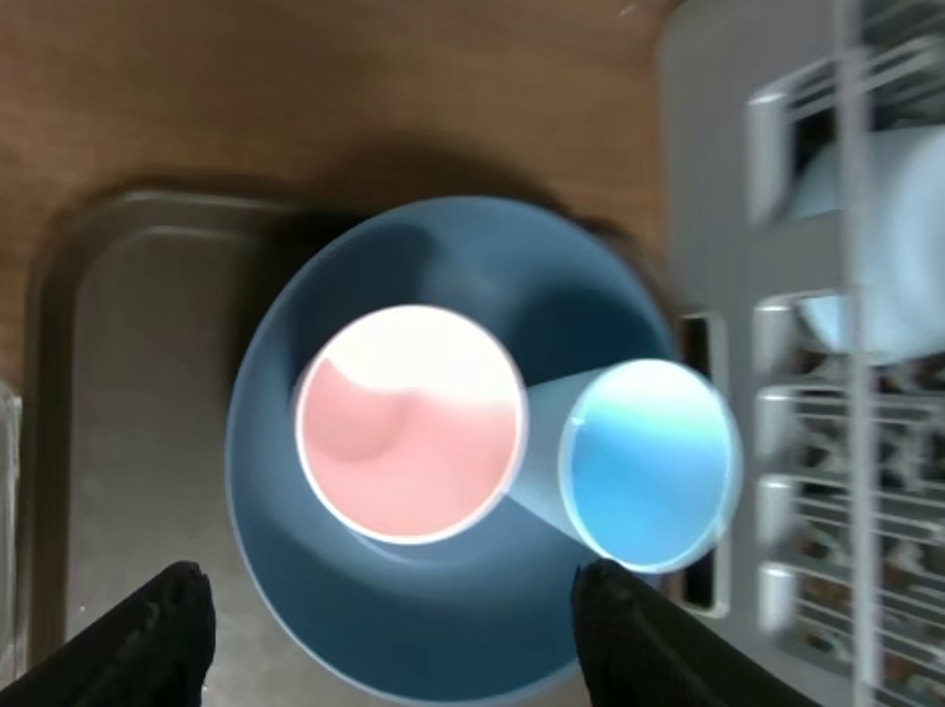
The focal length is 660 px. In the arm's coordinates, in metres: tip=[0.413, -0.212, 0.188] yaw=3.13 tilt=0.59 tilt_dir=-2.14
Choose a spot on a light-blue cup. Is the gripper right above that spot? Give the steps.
Light-blue cup: at (631, 464)
Going straight down, the gripper lands at: (245, 468)
Error right in the picture ≈ 0.155 m
Error up in the picture ≈ 0.000 m
Picture right, in the arm's axes = (cos(yaw), sin(yaw)) = (cos(3.13), sin(3.13)) = (-1.000, 0.012)
Picture up, in the arm's axes = (-sin(yaw), cos(yaw)) = (-0.012, -1.000)
Move = error right × picture right + error up × picture up = 0.155 × (-1.000, 0.012) + 0.000 × (-0.012, -1.000) = (-0.155, 0.002) m
Target = tip + move = (0.413, -0.212) + (-0.155, 0.002) = (0.258, -0.210) m
Length of the move = √((-0.155)² + 0.002²) = 0.155 m
Lined up (within 0.02 m)? 0.155 ≥ 0.02, so no
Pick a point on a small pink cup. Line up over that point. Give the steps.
Small pink cup: at (430, 363)
Going straight down, the gripper lands at: (245, 468)
Error right in the picture ≈ 0.058 m
Error up in the picture ≈ 0.039 m
Picture right, in the arm's axes = (cos(yaw), sin(yaw)) = (cos(3.13), sin(3.13)) = (-1.000, 0.012)
Picture up, in the arm's axes = (-sin(yaw), cos(yaw)) = (-0.012, -1.000)
Move = error right × picture right + error up × picture up = 0.058 × (-1.000, 0.012) + 0.039 × (-0.012, -1.000) = (-0.058, -0.038) m
Target = tip + move = (0.413, -0.212) + (-0.058, -0.038) = (0.355, -0.250) m
Length of the move = √((-0.058)² + (-0.038)²) = 0.069 m
Lined up before the move (within 0.02 m)? 0.069 ≥ 0.02, so no
